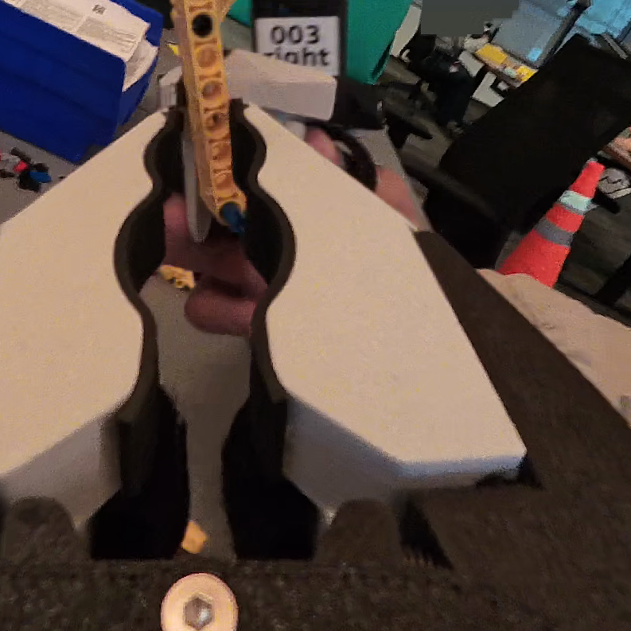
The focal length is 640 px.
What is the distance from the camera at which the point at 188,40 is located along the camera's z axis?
4.65 inches

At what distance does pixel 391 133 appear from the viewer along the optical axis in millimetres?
1565

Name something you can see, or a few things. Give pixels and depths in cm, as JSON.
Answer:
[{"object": "blue bin", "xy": [13, 35], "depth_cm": 41.0}]

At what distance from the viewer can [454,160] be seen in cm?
157.6

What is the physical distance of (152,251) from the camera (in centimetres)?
10.1

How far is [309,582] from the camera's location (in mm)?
59

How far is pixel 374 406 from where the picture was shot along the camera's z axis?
0.076 metres
